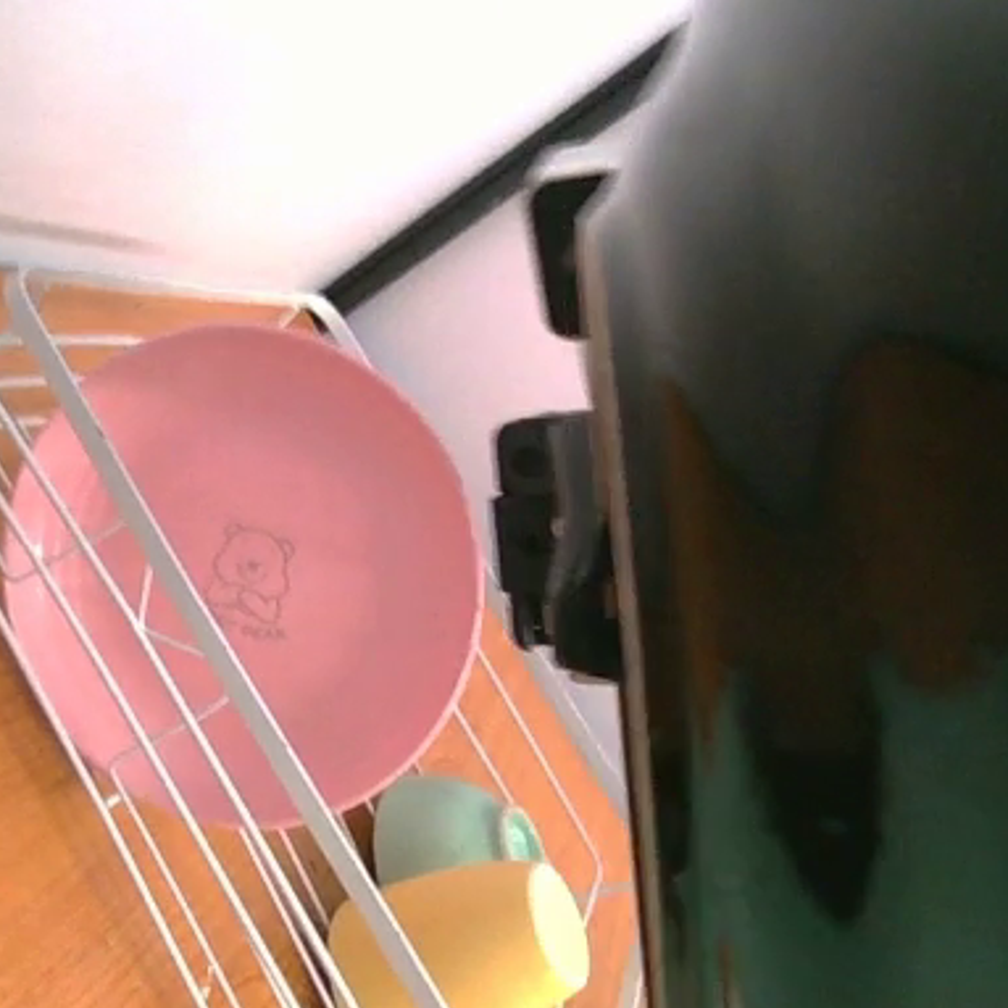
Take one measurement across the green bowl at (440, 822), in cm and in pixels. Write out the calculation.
True span: about 7.8 cm
Edge pixels: (373, 836), (513, 810)
Span in the image = sqrt((513 - 373)^2 + (836 - 810)^2) = 142 px
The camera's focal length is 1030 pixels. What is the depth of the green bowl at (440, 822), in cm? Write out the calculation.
Distance from the camera = focal length * true span / span in the image = 1030 * 7.8 / 142 = 56.6 cm
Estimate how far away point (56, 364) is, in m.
0.362
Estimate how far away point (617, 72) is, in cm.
88.3
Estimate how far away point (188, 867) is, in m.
0.453
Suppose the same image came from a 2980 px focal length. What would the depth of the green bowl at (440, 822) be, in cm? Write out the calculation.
Distance from the camera = focal length * true span / span in the image = 2980 * 7.8 / 142 = 163.7 cm
